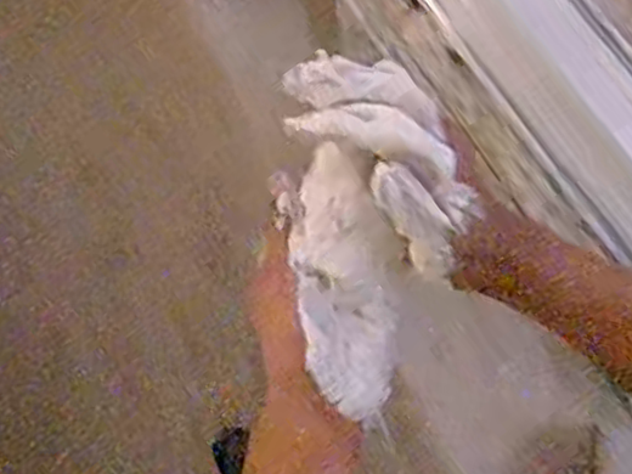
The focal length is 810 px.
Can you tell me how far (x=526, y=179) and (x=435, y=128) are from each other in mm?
404

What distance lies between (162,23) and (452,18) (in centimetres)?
133.2

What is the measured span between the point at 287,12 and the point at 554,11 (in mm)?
1146

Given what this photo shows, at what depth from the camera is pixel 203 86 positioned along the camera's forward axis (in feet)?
6.801

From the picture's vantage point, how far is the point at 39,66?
2.066 metres

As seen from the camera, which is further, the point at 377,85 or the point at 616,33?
the point at 616,33

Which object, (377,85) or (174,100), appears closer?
(377,85)

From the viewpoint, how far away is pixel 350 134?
0.401m

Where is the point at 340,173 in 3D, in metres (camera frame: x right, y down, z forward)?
(0.013, -0.034, 0.423)

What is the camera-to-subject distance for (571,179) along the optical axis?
0.745 m

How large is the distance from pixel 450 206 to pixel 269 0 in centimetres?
154.5

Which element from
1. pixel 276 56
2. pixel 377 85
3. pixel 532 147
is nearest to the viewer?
pixel 377 85

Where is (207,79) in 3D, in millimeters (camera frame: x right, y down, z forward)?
(-277, -402, 2061)

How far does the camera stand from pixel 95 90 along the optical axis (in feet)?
6.857

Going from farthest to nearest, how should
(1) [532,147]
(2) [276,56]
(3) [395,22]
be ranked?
(2) [276,56], (3) [395,22], (1) [532,147]

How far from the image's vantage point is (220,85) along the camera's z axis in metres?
2.053

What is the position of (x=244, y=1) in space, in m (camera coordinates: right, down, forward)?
(-0.165, -0.547, 1.876)

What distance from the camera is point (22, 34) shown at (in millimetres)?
2047

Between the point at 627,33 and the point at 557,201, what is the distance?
0.650 feet

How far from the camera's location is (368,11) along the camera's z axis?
0.929 m

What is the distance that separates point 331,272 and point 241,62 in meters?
1.647

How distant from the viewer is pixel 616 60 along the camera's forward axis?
2.533 ft

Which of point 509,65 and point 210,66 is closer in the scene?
point 509,65
